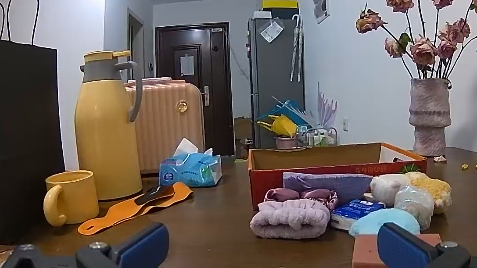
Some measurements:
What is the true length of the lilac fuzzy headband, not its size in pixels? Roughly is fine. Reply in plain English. It measures roughly 101 mm.
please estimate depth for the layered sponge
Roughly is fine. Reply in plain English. 288 mm or so.
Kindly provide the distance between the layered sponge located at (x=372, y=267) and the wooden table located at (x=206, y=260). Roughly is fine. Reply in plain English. I get 194 mm.
